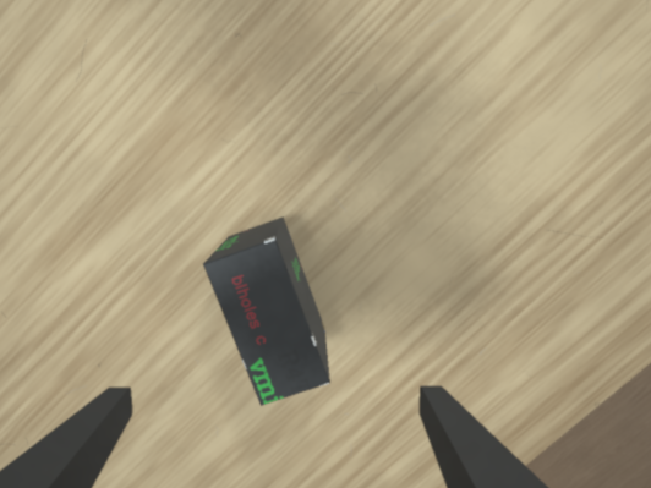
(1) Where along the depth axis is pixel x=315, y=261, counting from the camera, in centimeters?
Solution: 32 cm.
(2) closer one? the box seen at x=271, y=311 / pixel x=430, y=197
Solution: The box seen at x=271, y=311.
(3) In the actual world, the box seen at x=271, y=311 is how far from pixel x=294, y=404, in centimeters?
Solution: 13 cm.
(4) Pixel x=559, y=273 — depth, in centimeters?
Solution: 33 cm.
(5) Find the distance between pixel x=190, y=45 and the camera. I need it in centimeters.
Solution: 29 cm.
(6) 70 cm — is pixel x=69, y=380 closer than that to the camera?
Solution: Yes.
